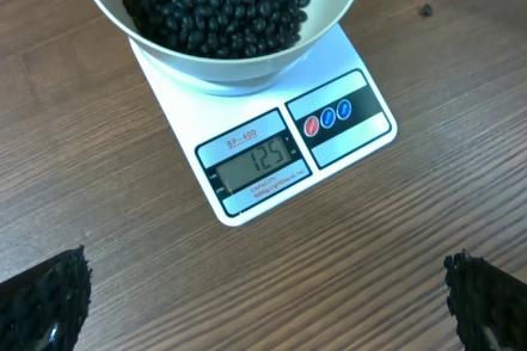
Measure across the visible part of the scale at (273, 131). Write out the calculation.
Actual span ≈ 15.1 cm
Edge pixels: (176, 137), (354, 49)
Span in the image = √((354 − 176)² + (137 − 49)²) = 199 px
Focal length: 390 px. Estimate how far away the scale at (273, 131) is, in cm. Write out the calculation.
Depth = focal length × actual span / span in the image = 390 × 15.1 / 199 = 29.6 cm
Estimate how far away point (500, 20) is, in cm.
35.8
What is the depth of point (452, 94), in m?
0.330
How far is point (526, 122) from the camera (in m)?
0.332
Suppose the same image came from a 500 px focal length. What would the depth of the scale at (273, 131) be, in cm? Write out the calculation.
Depth = focal length × actual span / span in the image = 500 × 15.1 / 199 = 37.9 cm
